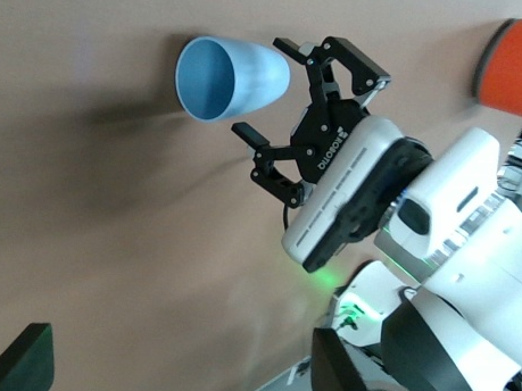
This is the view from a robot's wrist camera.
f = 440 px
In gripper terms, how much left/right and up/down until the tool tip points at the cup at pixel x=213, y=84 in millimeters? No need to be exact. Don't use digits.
thirteen millimetres right, one hundred forty millimetres up
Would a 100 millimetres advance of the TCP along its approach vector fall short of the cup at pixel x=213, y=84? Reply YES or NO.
YES
